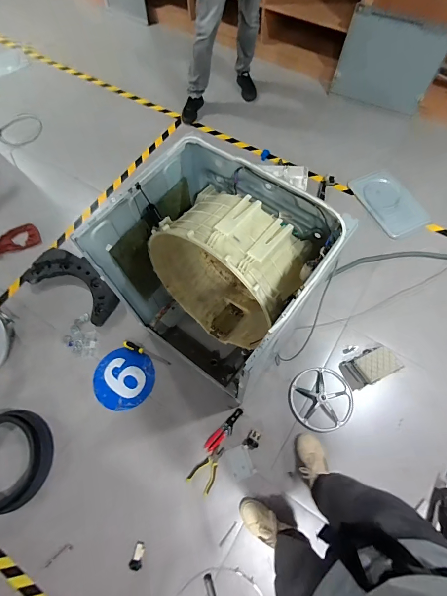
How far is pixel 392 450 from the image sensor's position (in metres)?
1.315

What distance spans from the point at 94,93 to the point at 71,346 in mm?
1688

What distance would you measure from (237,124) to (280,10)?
0.773 m

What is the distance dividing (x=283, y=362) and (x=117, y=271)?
2.678 feet

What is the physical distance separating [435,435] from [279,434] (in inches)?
24.72

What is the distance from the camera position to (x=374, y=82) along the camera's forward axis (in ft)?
6.364

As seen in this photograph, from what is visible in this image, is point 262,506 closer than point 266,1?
Yes

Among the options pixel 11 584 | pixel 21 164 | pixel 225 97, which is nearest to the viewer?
pixel 11 584

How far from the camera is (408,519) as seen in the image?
0.559 m

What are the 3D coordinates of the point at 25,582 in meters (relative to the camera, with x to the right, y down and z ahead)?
(-0.724, 1.043, 1.133)

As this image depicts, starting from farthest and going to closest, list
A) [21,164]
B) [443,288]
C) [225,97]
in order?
[225,97]
[21,164]
[443,288]

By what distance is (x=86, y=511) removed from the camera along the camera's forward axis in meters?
1.233

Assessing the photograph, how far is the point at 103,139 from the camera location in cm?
199.4

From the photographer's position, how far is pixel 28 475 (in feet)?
4.153

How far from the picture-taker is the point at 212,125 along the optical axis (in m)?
2.098

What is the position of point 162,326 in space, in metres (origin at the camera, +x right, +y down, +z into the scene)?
(-0.293, 0.139, 1.486)

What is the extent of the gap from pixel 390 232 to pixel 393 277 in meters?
0.278

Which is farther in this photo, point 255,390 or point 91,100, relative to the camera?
point 91,100

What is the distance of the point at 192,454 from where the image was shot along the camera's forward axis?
4.265 ft

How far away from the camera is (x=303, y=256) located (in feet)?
3.139

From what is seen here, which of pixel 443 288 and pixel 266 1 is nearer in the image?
pixel 443 288

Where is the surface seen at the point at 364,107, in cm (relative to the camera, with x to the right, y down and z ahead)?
(92.6, -125.0, 202.8)

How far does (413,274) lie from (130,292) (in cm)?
138.4
